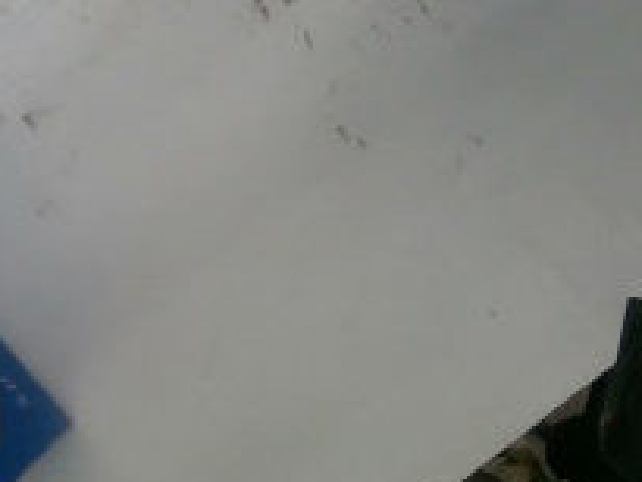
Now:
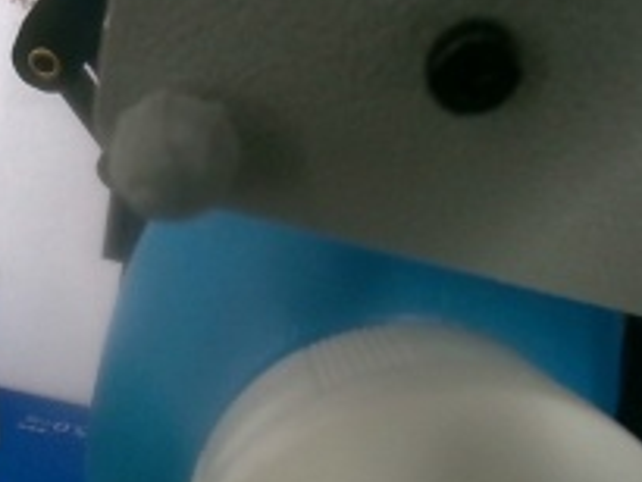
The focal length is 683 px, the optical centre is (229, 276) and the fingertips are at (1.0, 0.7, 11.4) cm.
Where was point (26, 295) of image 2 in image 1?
[62, 244]
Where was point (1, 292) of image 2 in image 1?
[44, 222]
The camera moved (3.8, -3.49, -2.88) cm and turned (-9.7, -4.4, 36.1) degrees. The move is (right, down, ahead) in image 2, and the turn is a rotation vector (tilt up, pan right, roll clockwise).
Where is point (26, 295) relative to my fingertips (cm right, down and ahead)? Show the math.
Same point in image 1: (62, 244)
Lens distortion: small
Without the rotation = (62, 244) rotated by (9.7, 4.4, -36.1) degrees = (90, 224)
Shift in y = 224 − 295 = -71 px
Pixels from centre = 224 − 276 = -52 px
Depth = (focal length × move down − pixels from centre × move ahead) ÷ shift = (683 × (-3.49) − (-52) × (-2.88)) ÷ (-71) = (-2383.67 − 149.76) ÷ (-71) = -2533.43 ÷ (-71) = 35.7 cm
Right of the camera = (x − centre x) × depth ÷ focal length = (26 − 229) × 35.7 ÷ 683 = -10.6 cm
Down from the camera = (y − centre y) × depth ÷ focal length = (295 − 276) × 35.7 ÷ 683 = 1.0 cm
Offset = (right, down, depth) − fingertips = (-10.6, 1.0, 35.7) − (1.0, 0.7, 11.4) = (-11.6, 0.3, 24.3) cm
Between the fingers? no
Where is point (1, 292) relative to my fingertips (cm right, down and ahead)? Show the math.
Same point in image 1: (44, 222)
Lens distortion: small
Without the rotation = (44, 222) rotated by (9.7, 4.4, -36.1) degrees = (63, 217)
Shift in y = 217 − 292 = -75 px
Pixels from centre = 217 − 276 = -59 px
Depth = (focal length × move down − pixels from centre × move ahead) ÷ shift = (683 × (-3.49) − (-59) × (-2.88)) ÷ (-75) = (-2383.67 − 169.92) ÷ (-75) = -2553.59 ÷ (-75) = 34.0 cm
Right of the camera = (x − centre x) × depth ÷ focal length = (1 − 229) × 34.0 ÷ 683 = -11.3 cm
Down from the camera = (y − centre y) × depth ÷ focal length = (292 − 276) × 34.0 ÷ 683 = 0.8 cm
Offset = (right, down, depth) − fingertips = (-11.3, 0.8, 34.0) − (1.0, 0.7, 11.4) = (-12.3, 0.1, 22.6) cm
Between the fingers? no
